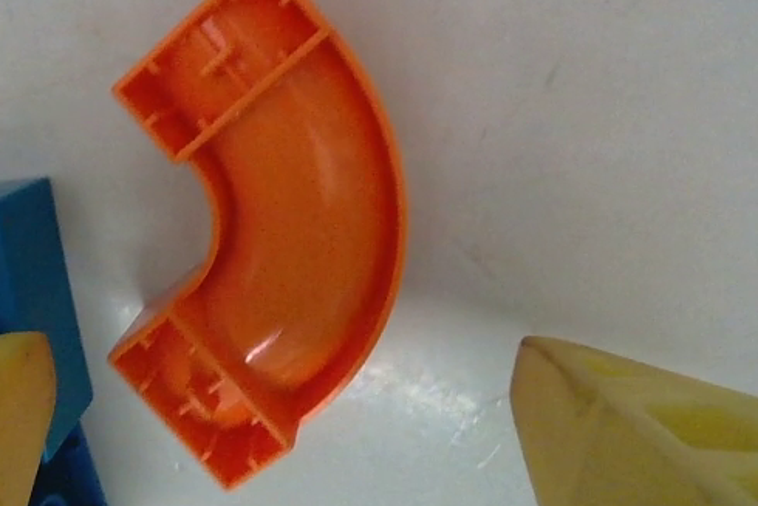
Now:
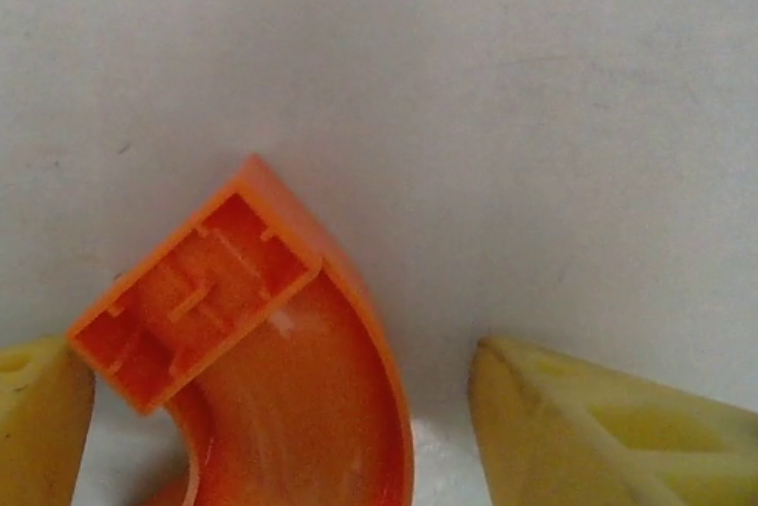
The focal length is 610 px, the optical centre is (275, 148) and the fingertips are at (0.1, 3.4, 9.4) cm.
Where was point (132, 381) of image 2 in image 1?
[165, 132]
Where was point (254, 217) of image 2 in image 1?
out of view
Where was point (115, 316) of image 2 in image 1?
[153, 74]
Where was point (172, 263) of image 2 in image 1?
[203, 30]
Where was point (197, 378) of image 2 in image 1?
[220, 134]
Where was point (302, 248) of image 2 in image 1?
[315, 12]
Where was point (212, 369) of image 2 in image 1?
[234, 130]
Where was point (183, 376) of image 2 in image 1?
[209, 129]
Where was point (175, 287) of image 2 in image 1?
[205, 50]
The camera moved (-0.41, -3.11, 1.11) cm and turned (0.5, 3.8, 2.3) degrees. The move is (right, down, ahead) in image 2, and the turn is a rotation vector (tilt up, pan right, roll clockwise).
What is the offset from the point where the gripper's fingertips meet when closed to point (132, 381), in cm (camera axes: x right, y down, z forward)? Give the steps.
Match in image 1: (165, 132)
Lens distortion: small
Corrected for the turn = (165, 132) rotated by (-0.5, -3.8, -2.3) degrees = (122, 142)
Disparity in y = 142 - 381 = -239 px
Pixels from centre = 142 - 148 = -6 px
Depth = (focal length * move down - pixels from centre * move ahead) / disparity = (610 * (-3.11) - (-6) * 1.11) / (-239) = (-1897.1 - (-6.66)) / (-239) = -1890.44 / (-239) = 7.9 cm
Right of the camera = (x - centre x) * depth / focal length = (132 - 275) * 7.9 / 610 = -1.9 cm
Down from the camera = (y - centre y) * depth / focal length = (381 - 148) * 7.9 / 610 = 3.0 cm
Offset = (right, down, depth) - fingertips = (-1.9, 3.0, 7.9) - (0.1, 3.4, 9.4) = (-2.0, -0.4, -1.5) cm
Between the fingers? yes
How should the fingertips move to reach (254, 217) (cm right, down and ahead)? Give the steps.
Match in image 1: out of view, so can't triangulate
Depth by eye: about 7.7 cm
Right of the camera = (x - centre x) * depth / focal length = (254 - 275) * 7.7 / 610 = -0.3 cm
Down from the camera = (y - centre y) * depth / focal length = (217 - 148) * 7.7 / 610 = 0.9 cm
Offset = (right, down, depth) - fingertips = (-0.3, 0.9, 7.7) - (0.1, 3.4, 9.4) = (-0.4, -2.5, -1.7) cm
Between the fingers? no
